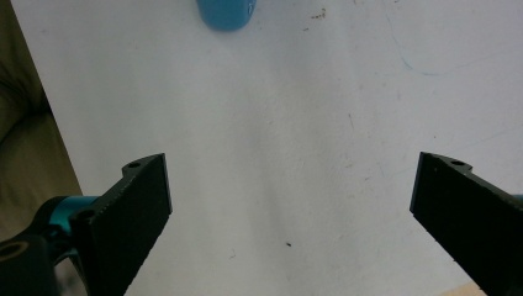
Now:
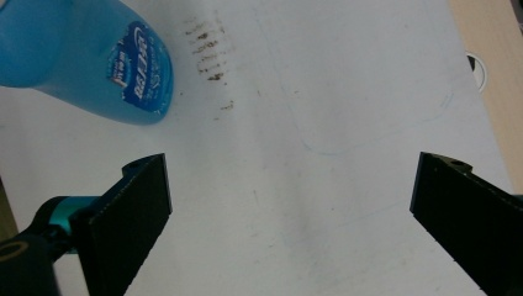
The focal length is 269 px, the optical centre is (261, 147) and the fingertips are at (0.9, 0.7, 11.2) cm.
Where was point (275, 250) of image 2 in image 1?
[372, 183]
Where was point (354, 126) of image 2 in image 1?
[459, 43]
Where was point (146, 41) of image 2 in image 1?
out of view
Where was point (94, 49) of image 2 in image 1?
out of view
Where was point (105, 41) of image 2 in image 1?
out of view
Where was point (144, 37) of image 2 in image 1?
out of view
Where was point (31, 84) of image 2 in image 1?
out of view
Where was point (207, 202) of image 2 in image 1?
[295, 127]
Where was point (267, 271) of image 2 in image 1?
[362, 207]
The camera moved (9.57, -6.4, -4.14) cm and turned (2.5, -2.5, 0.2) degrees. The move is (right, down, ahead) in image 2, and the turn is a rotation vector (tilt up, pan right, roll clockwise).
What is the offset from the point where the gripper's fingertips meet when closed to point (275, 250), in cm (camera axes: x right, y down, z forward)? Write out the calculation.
Same point in image 1: (372, 183)
Lens distortion: small
Without the rotation = (372, 183) rotated by (-2.5, 2.5, -0.2) degrees = (387, 195)
Parallax in x = 387 − 275 = 112 px
Pixels from centre = 387 − 261 = 126 px
Depth = (focal length × move right − pixels from centre × move ahead) ÷ parallax = (269 × 9.57 − 126 × (-4.14)) ÷ 112 = (2574.33 − (-521.64)) ÷ 112 = 3095.97 ÷ 112 = 27.6 cm
Right of the camera = (x − centre x) × depth ÷ focal length = (275 − 261) × 27.6 ÷ 269 = 1.4 cm
Down from the camera = (y − centre y) × depth ÷ focal length = (250 − 147) × 27.6 ÷ 269 = 10.6 cm
Offset = (right, down, depth) − fingertips = (1.4, 10.6, 27.6) − (0.9, 0.7, 11.2) = (0.5, 9.9, 16.4) cm
Would closing now pinch that exact spot? no
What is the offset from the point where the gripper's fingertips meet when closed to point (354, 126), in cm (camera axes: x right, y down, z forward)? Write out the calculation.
Same point in image 1: (459, 43)
Lens distortion: small
Without the rotation = (459, 43) rotated by (-2.5, 2.5, -0.2) degrees = (474, 52)
Parallax in x = 474 − 354 = 120 px
Pixels from centre = 474 − 261 = 213 px
Depth = (focal length × move right − pixels from centre × move ahead) ÷ parallax = (269 × 9.57 − 213 × (-4.14)) ÷ 120 = (2574.33 − (-881.82)) ÷ 120 = 3456.15 ÷ 120 = 28.8 cm
Right of the camera = (x − centre x) × depth ÷ focal length = (354 − 261) × 28.8 ÷ 269 = 10.0 cm
Down from the camera = (y − centre y) × depth ÷ focal length = (126 − 147) × 28.8 ÷ 269 = -2.2 cm
Offset = (right, down, depth) − fingertips = (10.0, -2.2, 28.8) − (0.9, 0.7, 11.2) = (9.1, -2.9, 17.6) cm
Would closing now pinch that exact spot? no
